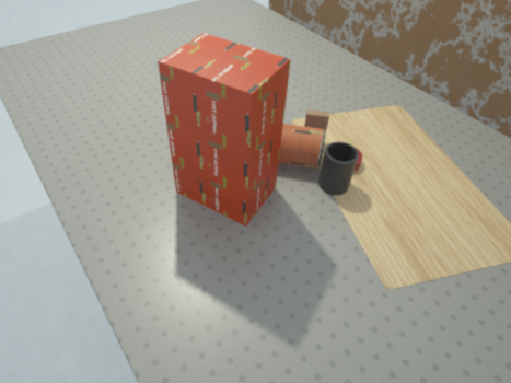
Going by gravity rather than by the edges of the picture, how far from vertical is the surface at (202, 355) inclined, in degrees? 90
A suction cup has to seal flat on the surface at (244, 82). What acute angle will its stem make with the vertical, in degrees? 0
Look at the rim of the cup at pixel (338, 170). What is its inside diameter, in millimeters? 48
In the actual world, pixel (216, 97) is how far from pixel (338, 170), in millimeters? 264
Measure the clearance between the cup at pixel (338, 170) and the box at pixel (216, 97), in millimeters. 79
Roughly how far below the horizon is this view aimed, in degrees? 47
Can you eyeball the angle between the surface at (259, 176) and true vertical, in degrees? 0
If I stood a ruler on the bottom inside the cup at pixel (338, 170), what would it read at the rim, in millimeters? 75
